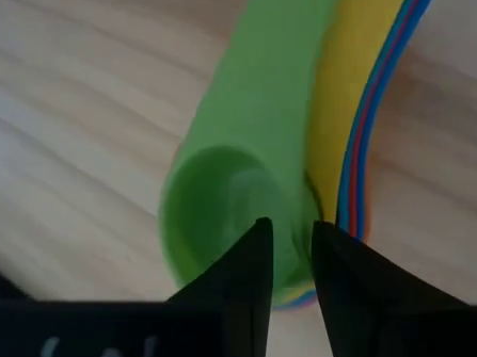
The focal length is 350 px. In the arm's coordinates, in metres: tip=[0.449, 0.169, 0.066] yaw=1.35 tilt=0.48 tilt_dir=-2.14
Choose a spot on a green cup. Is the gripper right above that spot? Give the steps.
Green cup: at (235, 183)
Where the gripper would land: (347, 191)
Error right in the image ≈ -0.025 m
Error up in the image ≈ 0.014 m
Image right, in the arm's axes = (cos(yaw), sin(yaw)) = (cos(1.35), sin(1.35)) = (0.219, 0.976)
Image up, in the arm's axes = (-sin(yaw), cos(yaw)) = (-0.976, 0.219)
Move = error right * image right + error up * image up = -0.025 * (0.219, 0.976) + 0.014 * (-0.976, 0.219) = (-0.019, -0.021) m
Goal = tip + move = (0.449, 0.169) + (-0.019, -0.021) = (0.430, 0.148) m
Length of the move = sqrt((-0.019)^2 + (-0.021)^2) = 0.028 m
Lined up (within 0.02 m)? 0.028 >= 0.02, so no
